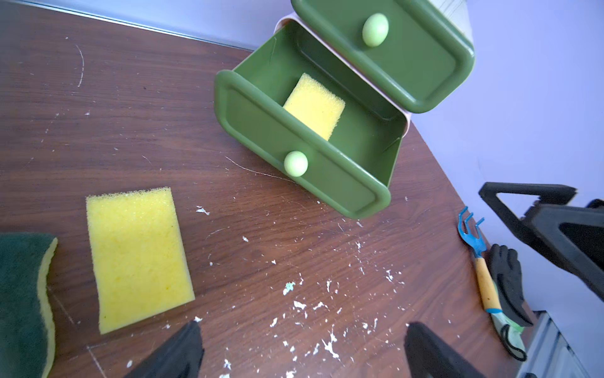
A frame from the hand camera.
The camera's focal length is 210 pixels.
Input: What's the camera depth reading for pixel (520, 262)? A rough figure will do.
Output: 534 mm
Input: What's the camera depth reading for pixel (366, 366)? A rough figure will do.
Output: 264 mm
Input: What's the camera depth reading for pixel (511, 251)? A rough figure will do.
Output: 520 mm
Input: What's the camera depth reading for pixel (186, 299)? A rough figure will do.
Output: 203 mm
